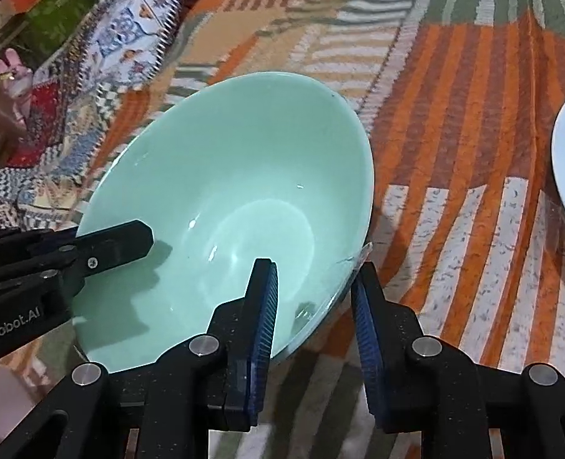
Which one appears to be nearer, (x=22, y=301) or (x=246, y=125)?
(x=22, y=301)

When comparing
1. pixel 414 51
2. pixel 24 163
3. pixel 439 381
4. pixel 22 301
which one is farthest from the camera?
pixel 24 163

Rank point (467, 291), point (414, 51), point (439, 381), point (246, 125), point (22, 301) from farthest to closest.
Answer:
point (414, 51)
point (246, 125)
point (467, 291)
point (22, 301)
point (439, 381)

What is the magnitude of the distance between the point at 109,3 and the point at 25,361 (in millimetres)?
718

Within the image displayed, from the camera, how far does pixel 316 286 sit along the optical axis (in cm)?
15.5

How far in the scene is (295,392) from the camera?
0.531ft

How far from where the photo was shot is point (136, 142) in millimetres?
188

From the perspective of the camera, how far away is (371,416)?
5.76 inches

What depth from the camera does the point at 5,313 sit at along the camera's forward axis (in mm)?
97

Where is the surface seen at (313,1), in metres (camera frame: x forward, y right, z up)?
(0.421, 0.036, 0.283)

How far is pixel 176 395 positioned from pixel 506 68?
273 millimetres

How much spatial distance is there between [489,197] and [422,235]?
4.0 centimetres

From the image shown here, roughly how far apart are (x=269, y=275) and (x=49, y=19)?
1.509 m

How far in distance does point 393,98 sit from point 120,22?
0.565m

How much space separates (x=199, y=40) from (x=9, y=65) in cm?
64.4

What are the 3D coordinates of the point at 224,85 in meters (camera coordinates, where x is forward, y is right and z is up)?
(0.175, -0.029, 0.068)

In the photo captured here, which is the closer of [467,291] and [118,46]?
[467,291]

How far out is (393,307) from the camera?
95 mm

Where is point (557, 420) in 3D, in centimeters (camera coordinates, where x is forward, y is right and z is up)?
(5.2, 4.9, -3.8)

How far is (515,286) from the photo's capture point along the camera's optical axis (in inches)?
6.22

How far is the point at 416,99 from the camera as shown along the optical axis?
0.242 meters

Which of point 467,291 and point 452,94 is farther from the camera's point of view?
point 452,94

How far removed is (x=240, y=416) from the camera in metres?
0.069
